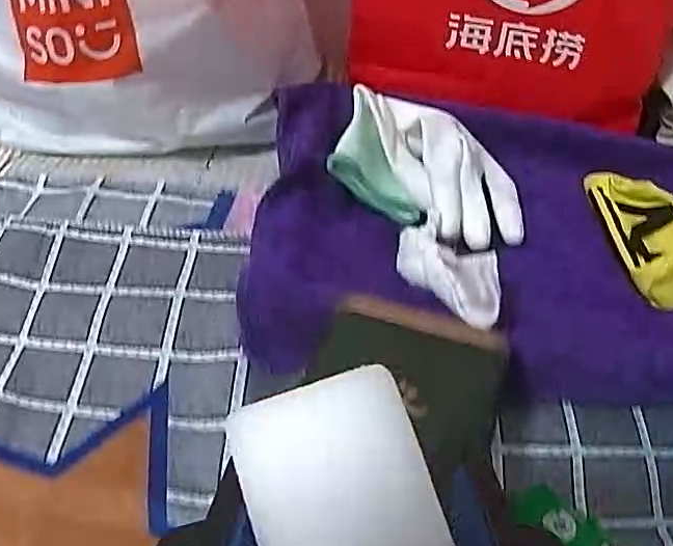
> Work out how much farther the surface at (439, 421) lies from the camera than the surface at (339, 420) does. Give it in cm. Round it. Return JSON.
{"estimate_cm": 13}
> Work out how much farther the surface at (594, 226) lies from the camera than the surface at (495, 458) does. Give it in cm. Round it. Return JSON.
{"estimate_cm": 12}
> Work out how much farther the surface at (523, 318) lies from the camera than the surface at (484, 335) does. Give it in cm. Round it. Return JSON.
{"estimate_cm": 8}
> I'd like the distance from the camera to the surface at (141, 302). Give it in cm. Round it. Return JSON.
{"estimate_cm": 34}
